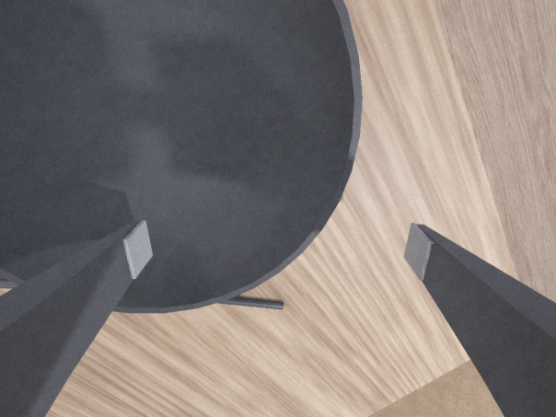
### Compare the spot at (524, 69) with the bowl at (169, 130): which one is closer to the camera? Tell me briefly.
The bowl at (169, 130) is closer.

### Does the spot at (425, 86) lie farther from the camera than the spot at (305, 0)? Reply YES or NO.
YES

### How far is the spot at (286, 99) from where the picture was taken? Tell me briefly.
I'd estimate 11.7 cm.

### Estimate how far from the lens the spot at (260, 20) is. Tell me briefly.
That's 10.4 cm.

